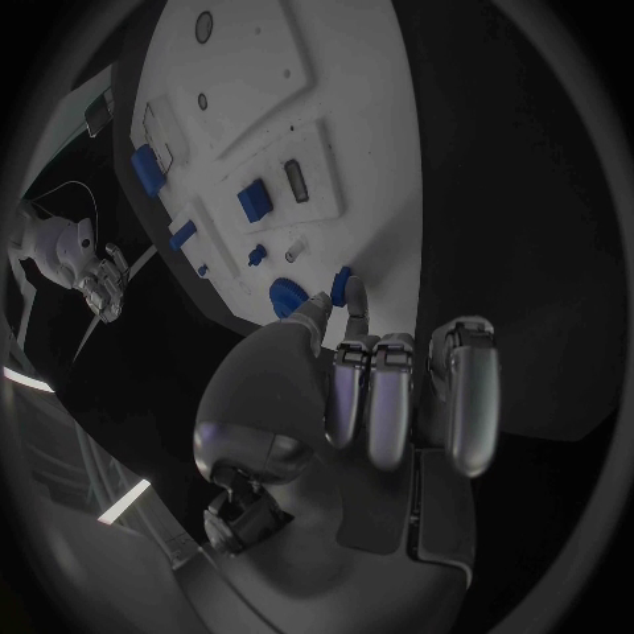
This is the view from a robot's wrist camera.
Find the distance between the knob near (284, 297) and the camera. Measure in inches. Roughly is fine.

8

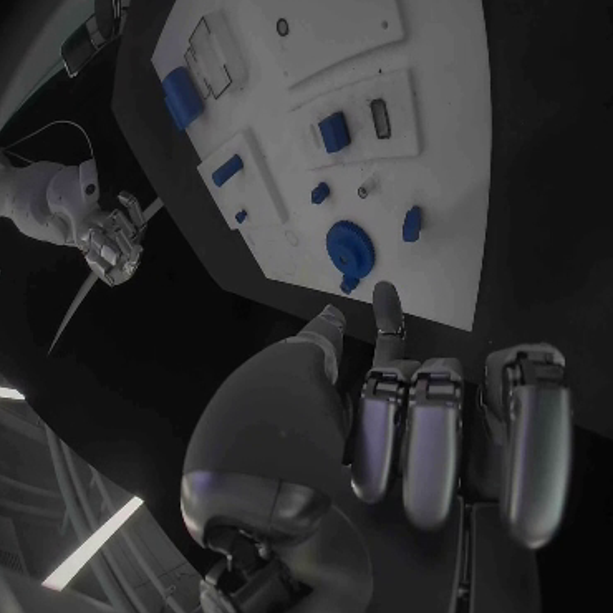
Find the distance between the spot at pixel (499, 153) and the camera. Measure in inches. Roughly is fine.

4

